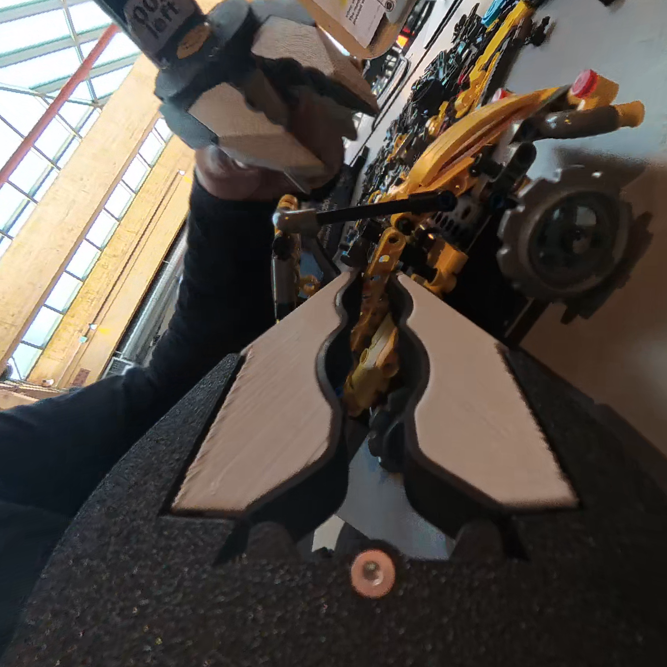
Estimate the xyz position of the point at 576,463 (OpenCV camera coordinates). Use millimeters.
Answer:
(43, 22, 67)

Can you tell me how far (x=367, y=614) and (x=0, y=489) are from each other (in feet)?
1.389

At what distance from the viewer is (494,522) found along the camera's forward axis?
6.2 centimetres

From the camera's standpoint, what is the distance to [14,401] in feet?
15.726

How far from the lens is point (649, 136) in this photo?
120 mm

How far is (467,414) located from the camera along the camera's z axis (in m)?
0.078

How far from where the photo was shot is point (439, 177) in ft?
0.479

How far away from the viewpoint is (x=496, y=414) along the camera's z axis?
3.05 inches

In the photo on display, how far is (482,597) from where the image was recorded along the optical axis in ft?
0.161

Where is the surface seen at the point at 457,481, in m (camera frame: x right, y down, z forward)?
(0.021, 0.024, 0.067)

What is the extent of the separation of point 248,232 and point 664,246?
0.963ft

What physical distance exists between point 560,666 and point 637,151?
148 mm

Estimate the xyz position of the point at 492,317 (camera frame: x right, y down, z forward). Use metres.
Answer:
(0.063, -0.006, 0.151)

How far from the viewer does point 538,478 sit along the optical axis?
0.066m

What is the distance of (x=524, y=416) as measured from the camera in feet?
0.250

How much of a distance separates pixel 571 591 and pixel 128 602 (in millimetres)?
56
